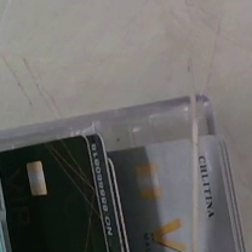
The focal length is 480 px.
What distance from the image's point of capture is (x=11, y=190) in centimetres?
14.9

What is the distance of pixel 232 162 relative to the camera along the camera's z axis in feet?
0.658

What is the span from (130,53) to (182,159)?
75 mm

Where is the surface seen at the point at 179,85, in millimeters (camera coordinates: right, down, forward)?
(23, -17, 201)

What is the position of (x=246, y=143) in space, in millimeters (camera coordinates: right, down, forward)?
(52, 8, 201)

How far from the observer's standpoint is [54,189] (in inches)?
5.86

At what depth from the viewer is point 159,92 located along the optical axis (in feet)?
0.661

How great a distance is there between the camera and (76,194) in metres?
0.146

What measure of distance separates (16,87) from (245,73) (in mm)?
96

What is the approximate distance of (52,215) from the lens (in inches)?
5.89

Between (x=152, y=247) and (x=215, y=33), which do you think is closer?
(x=152, y=247)

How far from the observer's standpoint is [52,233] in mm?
150

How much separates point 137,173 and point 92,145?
0.016 m

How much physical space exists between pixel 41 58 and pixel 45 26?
0.045 feet

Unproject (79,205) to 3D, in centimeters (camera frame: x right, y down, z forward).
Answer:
(-1.4, 2.4, 14.6)

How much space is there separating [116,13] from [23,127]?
61 millimetres

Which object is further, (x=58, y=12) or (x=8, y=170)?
(x=58, y=12)

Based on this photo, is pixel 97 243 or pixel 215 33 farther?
pixel 215 33

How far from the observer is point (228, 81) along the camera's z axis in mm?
202

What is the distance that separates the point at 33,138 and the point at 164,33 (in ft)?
0.261

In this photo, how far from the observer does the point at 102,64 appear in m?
0.202
